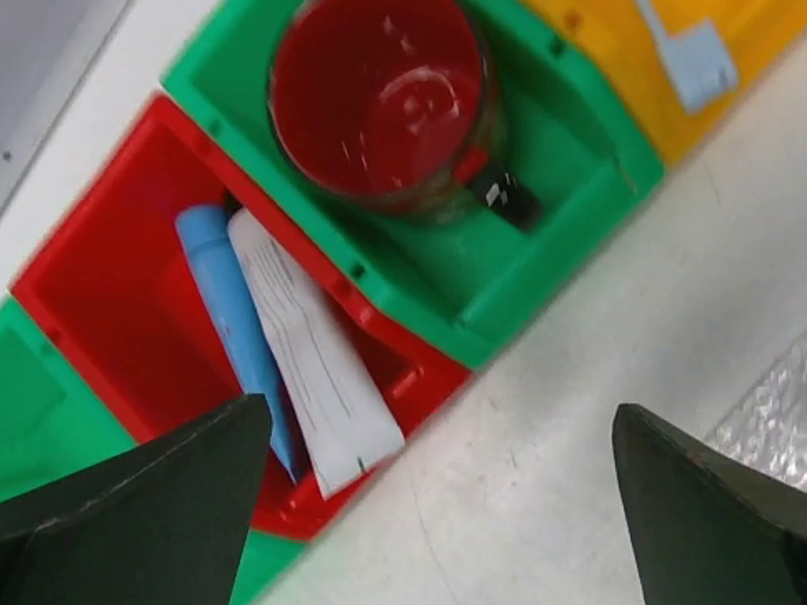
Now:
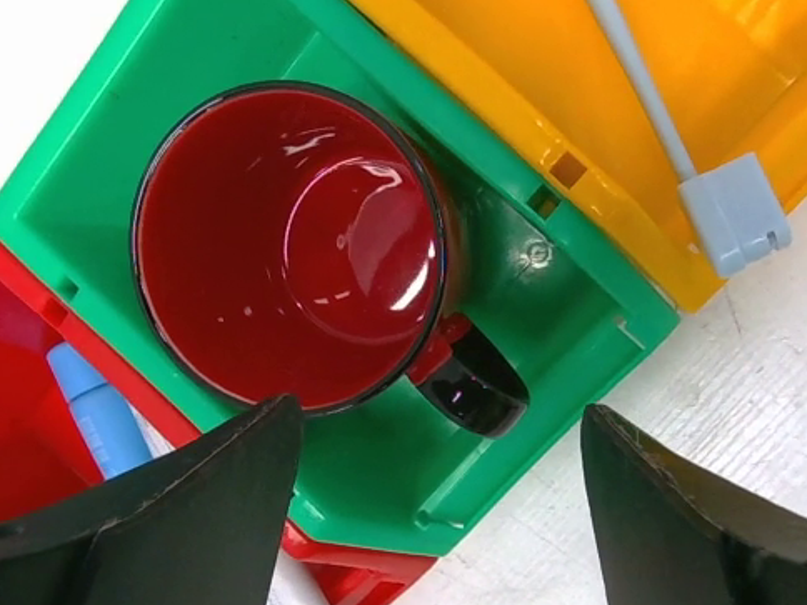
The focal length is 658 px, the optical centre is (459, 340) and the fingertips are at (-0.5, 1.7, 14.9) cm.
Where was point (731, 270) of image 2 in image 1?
[694, 107]
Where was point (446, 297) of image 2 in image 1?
[486, 115]
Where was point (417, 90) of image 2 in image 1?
out of view
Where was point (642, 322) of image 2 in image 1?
[633, 165]
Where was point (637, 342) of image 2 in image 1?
[631, 186]
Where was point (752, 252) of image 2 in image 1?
[708, 87]
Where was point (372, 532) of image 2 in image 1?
[425, 319]
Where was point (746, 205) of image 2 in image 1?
[702, 53]
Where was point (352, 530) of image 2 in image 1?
[410, 310]
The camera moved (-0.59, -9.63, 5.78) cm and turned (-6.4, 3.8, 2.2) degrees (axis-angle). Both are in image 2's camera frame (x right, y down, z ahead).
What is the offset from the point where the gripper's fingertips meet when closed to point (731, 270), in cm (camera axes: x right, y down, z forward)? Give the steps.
Match in image 1: (694, 107)
Lens distortion: small
Corrected for the turn = (694, 107) rotated by (6.4, -3.8, -2.2) degrees = (645, 18)
Disparity in y = 18 - 270 = -252 px
Pixels from centre = 18 - 340 = -322 px
Depth = (focal length · move down - pixels from centre · move ahead) / disparity = (658 · (-9.63) - (-322) · 5.78) / (-252) = (-6336.54 - (-1861.16)) / (-252) = -4475.38 / (-252) = 17.8 cm
Right of the camera = (x - centre x) · depth / focal length = (731 - 459) · 17.8 / 658 = 7.4 cm
Down from the camera = (y - centre y) · depth / focal length = (270 - 340) · 17.8 / 658 = -1.9 cm
Offset = (right, down, depth) - fingertips = (7.4, -1.9, 17.8) - (-0.5, 1.7, 14.9) = (7.9, -3.6, 2.9) cm
Is that point where the fingertips would close? no
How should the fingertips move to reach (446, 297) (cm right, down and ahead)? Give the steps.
Match in image 1: (486, 115)
Lens distortion: small
Corrected for the turn = (486, 115) rotated by (6.4, -3.8, -2.2) degrees = (432, 29)
Disparity in y = 29 - 297 = -268 px
Pixels from centre = 29 - 340 = -311 px
Depth = (focal length · move down - pixels from centre · move ahead) / disparity = (658 · (-9.63) - (-311) · 5.78) / (-268) = (-6336.54 - (-1797.58)) / (-268) = -4538.96 / (-268) = 16.9 cm
Right of the camera = (x - centre x) · depth / focal length = (446 - 459) · 16.9 / 658 = -0.3 cm
Down from the camera = (y - centre y) · depth / focal length = (297 - 340) · 16.9 / 658 = -1.1 cm
Offset = (right, down, depth) - fingertips = (-0.3, -1.1, 16.9) - (-0.5, 1.7, 14.9) = (0.2, -2.8, 2.0) cm
Is that point where the fingertips would close? no
